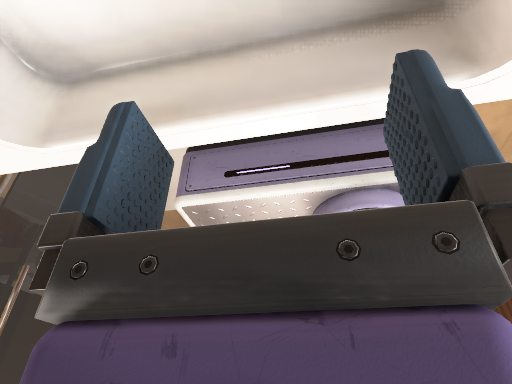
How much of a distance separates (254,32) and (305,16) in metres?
0.05

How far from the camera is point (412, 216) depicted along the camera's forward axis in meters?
0.06

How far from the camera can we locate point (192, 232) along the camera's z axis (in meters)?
0.07

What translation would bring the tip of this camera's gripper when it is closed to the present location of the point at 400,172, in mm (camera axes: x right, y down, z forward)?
(48, 24, -16)

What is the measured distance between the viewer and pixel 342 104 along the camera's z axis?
0.898 feet

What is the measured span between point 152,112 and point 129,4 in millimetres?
108

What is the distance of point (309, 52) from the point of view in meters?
0.31

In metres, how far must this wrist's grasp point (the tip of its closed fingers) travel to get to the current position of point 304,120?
0.35

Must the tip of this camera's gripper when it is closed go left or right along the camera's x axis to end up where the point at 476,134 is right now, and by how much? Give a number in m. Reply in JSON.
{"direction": "right", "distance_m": 0.052}

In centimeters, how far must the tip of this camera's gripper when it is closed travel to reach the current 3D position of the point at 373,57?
21.0

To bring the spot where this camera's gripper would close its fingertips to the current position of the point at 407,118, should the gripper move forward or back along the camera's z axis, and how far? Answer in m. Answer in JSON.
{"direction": "back", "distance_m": 0.028}

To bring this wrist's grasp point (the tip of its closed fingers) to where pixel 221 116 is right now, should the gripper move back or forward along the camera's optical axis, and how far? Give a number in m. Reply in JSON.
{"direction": "forward", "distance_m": 0.162}

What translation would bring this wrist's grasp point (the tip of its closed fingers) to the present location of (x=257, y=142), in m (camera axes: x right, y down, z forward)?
(0.000, -0.070, 0.512)

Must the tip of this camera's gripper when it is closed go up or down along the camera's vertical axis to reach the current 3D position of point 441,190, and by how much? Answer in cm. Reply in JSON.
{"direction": "down", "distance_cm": 3.0}

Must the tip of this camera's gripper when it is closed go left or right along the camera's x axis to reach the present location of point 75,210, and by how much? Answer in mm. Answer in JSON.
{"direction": "left", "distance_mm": 57}

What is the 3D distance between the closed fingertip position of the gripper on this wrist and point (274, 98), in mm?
165

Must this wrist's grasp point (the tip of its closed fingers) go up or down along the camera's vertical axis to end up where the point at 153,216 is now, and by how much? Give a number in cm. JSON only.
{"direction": "down", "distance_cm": 4.0}

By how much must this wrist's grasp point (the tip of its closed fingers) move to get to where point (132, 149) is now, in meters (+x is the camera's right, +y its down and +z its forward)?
(-0.049, 0.015, -0.012)

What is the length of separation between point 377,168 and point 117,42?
1.416ft

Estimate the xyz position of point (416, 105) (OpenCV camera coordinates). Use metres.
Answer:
(0.046, -0.025, 0.090)
